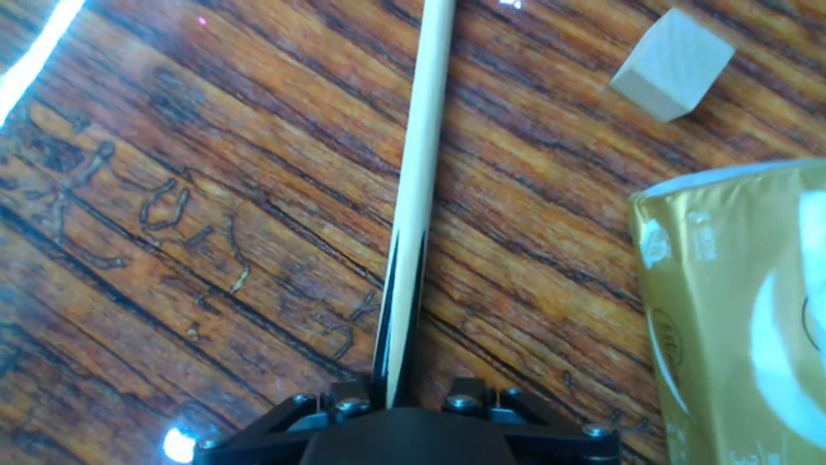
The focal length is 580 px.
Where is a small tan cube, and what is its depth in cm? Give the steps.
Pixel: (669, 71)
Endpoints: (639, 43), (706, 91)
Apparent size = √((706 − 639)² + (91 − 43)²) = 82 px
True size ≈ 3.2 cm
Distance = focal length × true size ÷ apparent size = 580 × 3.2 ÷ 82 = 22.6 cm
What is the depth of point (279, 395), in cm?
26.6
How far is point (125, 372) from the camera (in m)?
0.27
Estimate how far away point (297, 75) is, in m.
0.27
